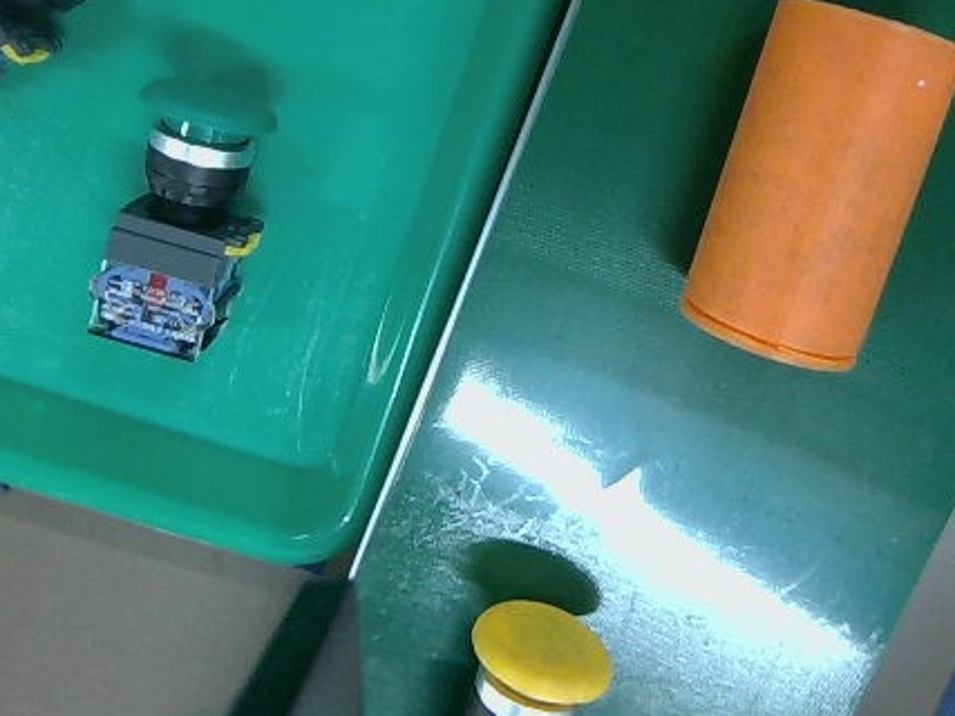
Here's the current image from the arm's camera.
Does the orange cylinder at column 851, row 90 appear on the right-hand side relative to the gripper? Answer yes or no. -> yes
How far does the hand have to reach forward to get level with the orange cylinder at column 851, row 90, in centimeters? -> 8.2 cm
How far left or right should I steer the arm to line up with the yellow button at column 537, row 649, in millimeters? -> left: 26 mm
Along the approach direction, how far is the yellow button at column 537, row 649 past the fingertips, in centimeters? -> 11.2 cm
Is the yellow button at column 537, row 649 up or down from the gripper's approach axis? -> down
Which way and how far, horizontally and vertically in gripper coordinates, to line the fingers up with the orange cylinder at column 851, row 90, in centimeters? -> right: 4.6 cm, then up: 7.9 cm
